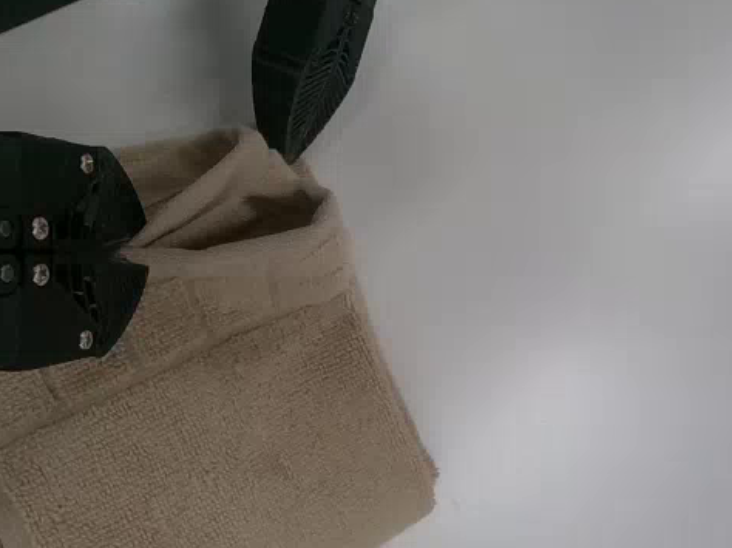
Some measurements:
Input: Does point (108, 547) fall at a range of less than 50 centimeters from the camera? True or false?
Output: True.
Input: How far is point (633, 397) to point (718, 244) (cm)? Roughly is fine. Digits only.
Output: 16
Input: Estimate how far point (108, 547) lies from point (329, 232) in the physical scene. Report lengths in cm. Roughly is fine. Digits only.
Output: 16
